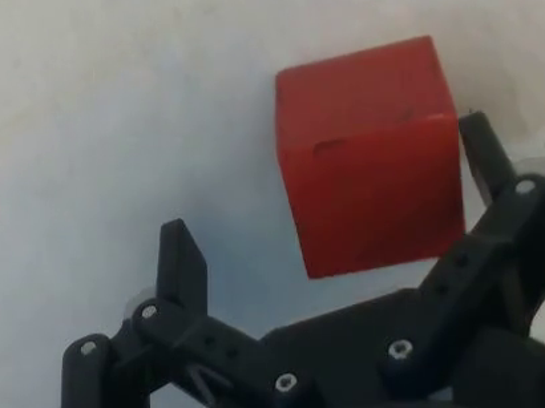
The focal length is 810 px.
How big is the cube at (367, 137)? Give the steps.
Physical span ≈ 6.6 cm
Opposite edges: (348, 55), (397, 263)
Span in pixels = √((397 − 348)² + (263 − 55)²) = 214 px
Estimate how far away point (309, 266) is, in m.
0.244
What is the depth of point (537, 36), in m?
0.246
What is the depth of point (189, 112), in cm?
26.9
